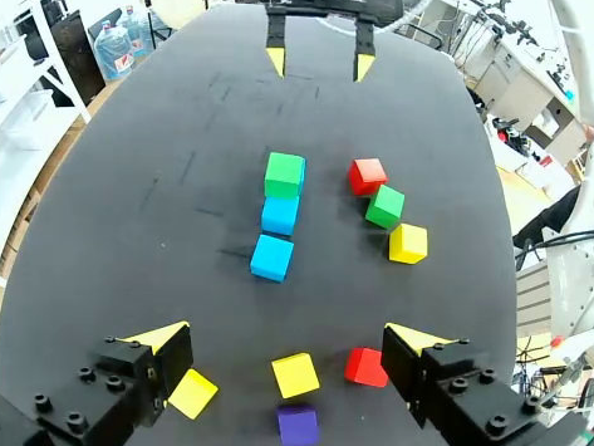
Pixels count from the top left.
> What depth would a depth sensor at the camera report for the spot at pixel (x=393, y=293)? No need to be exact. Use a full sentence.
From the look of it, the spot at pixel (x=393, y=293) is 251 mm from the camera.
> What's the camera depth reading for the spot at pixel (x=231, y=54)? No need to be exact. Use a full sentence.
The distance between the lens and the spot at pixel (x=231, y=54) is 401 mm.
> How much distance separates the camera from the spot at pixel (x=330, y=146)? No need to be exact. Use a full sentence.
The spot at pixel (x=330, y=146) appears at a camera distance of 323 mm.
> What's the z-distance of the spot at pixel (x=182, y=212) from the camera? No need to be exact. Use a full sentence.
The distance between the lens and the spot at pixel (x=182, y=212) is 260 mm.
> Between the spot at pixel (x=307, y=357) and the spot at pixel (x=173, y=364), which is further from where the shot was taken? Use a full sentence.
Of the spot at pixel (x=173, y=364) and the spot at pixel (x=307, y=357), the one sitting further away is the spot at pixel (x=307, y=357).
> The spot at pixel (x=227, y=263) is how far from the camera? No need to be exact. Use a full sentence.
The camera sees the spot at pixel (x=227, y=263) at a depth of 244 mm.
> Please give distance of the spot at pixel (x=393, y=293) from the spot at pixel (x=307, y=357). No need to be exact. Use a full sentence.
A string stretched from the spot at pixel (x=393, y=293) to the spot at pixel (x=307, y=357) would measure 115 mm.
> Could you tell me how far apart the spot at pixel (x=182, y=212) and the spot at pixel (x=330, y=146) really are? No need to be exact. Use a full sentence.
The 3D distance between the spot at pixel (x=182, y=212) and the spot at pixel (x=330, y=146) comes to 195 mm.
